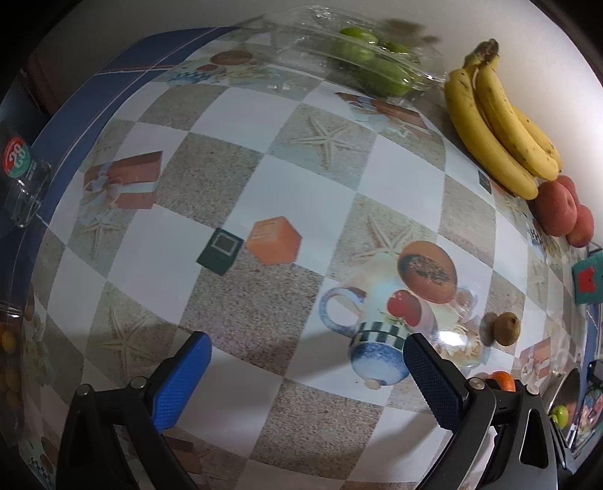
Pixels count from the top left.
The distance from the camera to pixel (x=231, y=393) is 111 mm.
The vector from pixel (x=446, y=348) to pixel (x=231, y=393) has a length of 141 mm.
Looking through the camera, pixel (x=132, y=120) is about 136 mm away.
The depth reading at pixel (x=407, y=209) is 147 mm.
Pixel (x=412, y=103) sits 187 mm from the camera.
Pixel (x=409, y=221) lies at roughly 146 mm from the camera.
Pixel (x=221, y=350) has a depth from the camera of 116 mm.
